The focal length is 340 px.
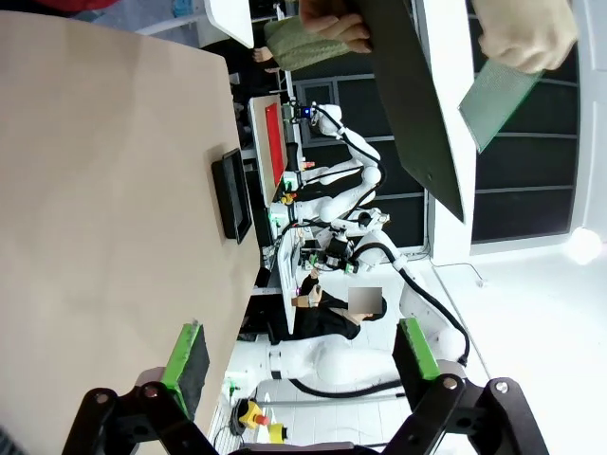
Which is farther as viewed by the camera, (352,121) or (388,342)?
(352,121)

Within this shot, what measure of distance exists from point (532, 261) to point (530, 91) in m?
2.587

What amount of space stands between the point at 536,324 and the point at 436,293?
56.16 inches

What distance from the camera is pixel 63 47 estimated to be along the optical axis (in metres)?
0.224

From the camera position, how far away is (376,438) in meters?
2.624

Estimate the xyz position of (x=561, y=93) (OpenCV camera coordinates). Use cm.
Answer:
(398.2, -215.2, 391.6)

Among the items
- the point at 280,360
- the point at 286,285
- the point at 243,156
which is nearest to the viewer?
the point at 280,360

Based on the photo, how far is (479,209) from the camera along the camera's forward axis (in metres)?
4.806

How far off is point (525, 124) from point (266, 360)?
16.808 feet

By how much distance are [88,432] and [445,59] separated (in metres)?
4.757

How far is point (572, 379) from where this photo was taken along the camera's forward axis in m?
2.562

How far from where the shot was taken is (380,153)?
466.0 cm

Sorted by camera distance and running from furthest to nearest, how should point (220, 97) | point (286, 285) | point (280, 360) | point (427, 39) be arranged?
point (427, 39) > point (286, 285) > point (280, 360) > point (220, 97)

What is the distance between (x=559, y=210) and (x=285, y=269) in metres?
5.218

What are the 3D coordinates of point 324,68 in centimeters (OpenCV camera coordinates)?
(29.1, -219.0, 423.4)

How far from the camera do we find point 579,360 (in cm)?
272.2

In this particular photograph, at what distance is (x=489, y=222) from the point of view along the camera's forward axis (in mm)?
4889

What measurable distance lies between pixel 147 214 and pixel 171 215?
69 mm

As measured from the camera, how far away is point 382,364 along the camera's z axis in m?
0.882

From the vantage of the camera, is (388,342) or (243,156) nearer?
(243,156)

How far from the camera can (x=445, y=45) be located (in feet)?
12.158

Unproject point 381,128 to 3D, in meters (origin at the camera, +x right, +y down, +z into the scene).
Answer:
(1.090, -1.444, 4.534)
